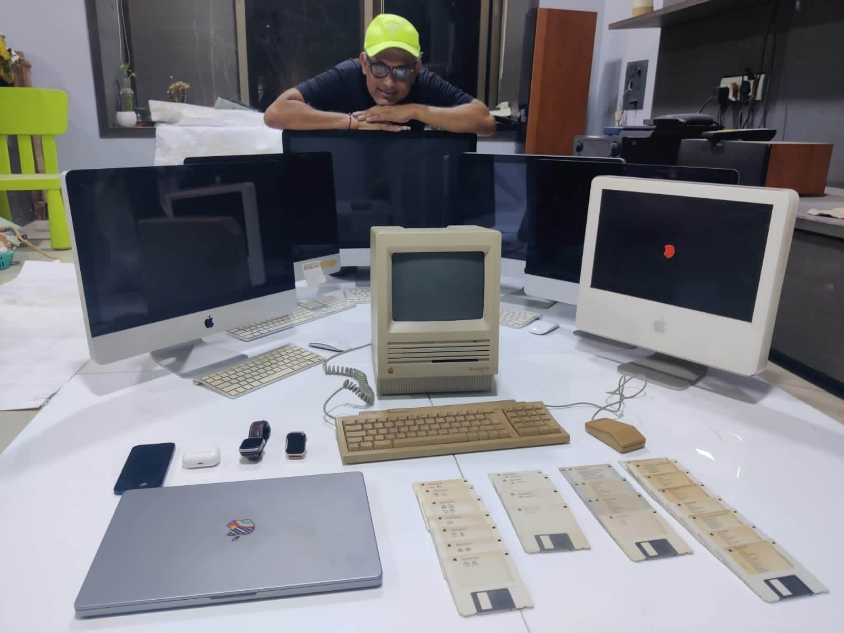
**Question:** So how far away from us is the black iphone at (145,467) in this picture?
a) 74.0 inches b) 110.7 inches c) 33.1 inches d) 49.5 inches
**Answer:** d)

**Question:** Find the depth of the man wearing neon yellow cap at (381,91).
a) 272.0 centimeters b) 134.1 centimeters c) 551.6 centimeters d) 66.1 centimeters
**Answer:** a)

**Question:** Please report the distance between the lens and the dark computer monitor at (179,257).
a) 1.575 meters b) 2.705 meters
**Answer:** a)

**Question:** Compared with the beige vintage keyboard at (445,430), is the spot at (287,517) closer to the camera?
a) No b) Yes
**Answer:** b)

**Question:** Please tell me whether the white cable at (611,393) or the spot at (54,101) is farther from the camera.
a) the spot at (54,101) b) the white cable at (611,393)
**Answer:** a)

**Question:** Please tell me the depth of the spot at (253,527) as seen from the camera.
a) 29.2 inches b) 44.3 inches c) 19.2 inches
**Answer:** b)

